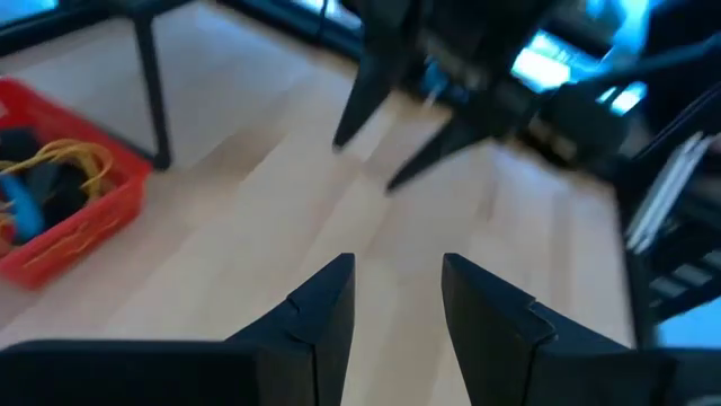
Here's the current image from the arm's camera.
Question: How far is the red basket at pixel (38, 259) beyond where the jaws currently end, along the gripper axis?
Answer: 0.109m

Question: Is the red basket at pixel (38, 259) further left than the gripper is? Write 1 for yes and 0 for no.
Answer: 1

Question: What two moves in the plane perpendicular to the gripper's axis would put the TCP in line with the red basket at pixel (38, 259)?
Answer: left by 0.220m; down by 0.056m

